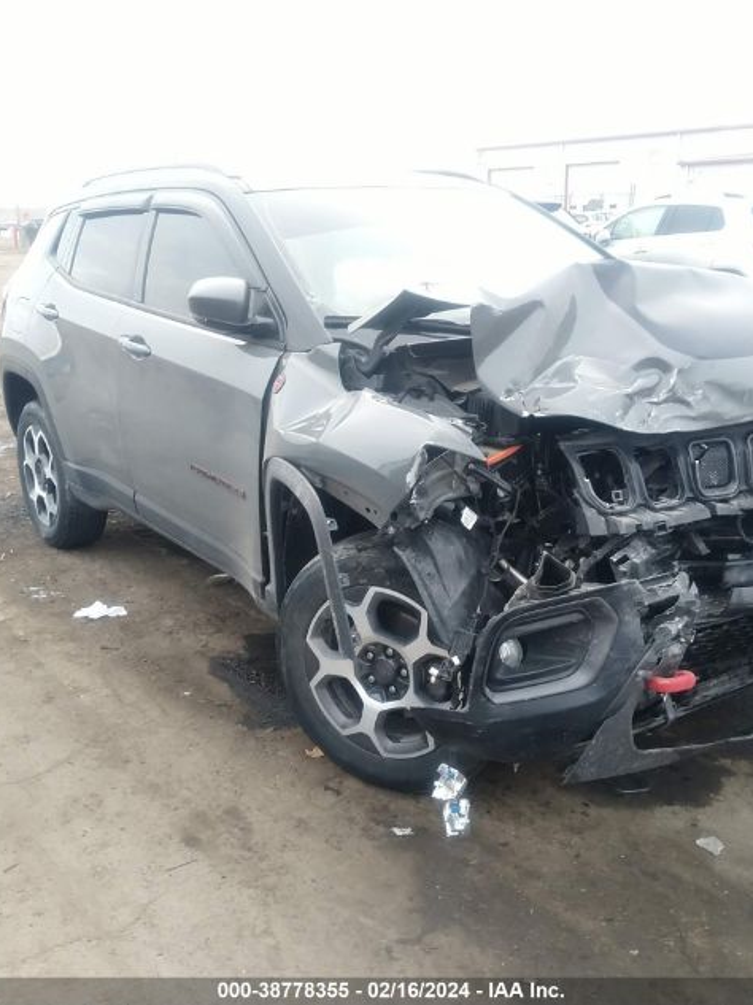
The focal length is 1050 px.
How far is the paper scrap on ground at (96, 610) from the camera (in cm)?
503.1
